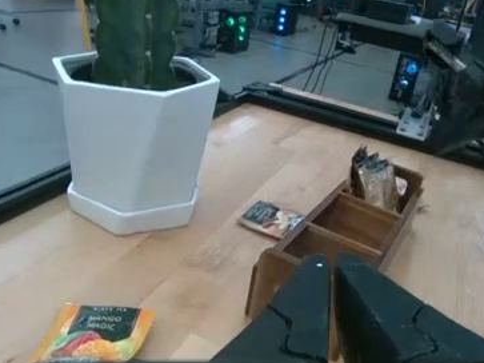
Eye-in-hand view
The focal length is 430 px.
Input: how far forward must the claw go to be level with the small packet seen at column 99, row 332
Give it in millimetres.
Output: approximately 137 mm
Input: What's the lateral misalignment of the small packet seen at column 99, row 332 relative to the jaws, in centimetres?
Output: 13.5 cm left
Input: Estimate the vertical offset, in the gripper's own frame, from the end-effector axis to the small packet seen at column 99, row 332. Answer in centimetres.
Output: 13.1 cm down
